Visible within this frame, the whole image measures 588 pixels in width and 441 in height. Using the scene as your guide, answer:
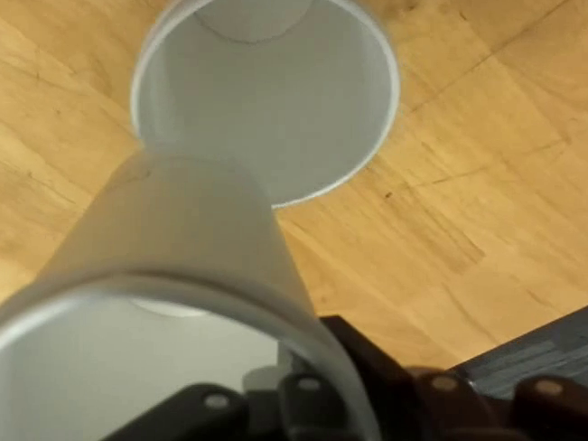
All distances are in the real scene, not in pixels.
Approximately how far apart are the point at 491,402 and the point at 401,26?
0.25 meters

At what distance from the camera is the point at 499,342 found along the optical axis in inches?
20.68

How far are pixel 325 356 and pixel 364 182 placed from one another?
289 millimetres

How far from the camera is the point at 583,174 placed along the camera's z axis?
0.42 m

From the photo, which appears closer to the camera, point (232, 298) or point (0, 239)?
point (232, 298)

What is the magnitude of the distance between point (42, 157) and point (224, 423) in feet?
0.99

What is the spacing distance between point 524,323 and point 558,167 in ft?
0.48

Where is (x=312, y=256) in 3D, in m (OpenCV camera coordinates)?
(0.012, 0.024, 0.447)

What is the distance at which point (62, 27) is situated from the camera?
0.32m

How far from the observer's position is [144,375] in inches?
8.10

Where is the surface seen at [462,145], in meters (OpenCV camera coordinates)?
(0.093, -0.042, 0.393)

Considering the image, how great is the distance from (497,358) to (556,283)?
68.33 inches

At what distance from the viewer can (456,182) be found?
1.353ft

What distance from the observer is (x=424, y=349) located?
0.53 m

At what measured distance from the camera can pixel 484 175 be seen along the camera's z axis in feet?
1.35

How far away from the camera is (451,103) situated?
14.69 inches

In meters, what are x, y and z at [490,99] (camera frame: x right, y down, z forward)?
(0.102, -0.063, 0.374)

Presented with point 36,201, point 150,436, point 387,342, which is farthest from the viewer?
point 387,342

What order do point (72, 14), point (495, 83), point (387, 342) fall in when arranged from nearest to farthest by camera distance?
point (72, 14), point (495, 83), point (387, 342)

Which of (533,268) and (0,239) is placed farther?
(533,268)

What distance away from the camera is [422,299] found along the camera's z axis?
0.49m

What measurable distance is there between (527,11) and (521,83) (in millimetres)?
40

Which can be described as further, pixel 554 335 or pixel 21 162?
pixel 554 335
